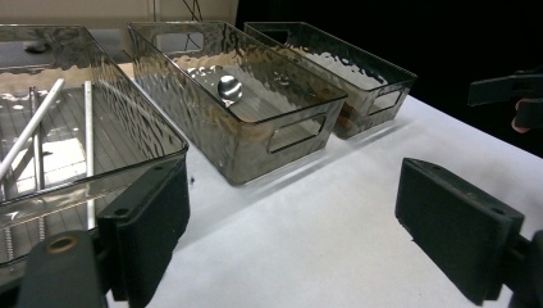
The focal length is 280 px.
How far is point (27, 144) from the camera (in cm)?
26.3
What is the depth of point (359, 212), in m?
0.285
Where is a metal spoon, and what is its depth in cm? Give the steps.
Position in the image: (228, 87)
Edge pixels: (218, 91), (241, 91)
Apparent span = 241 − 218 = 23 px
True span ≈ 3.2 cm
Depth = focal length × true span / apparent span = 280 × 3.2 / 23 = 39.0 cm
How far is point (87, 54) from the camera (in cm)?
33.8
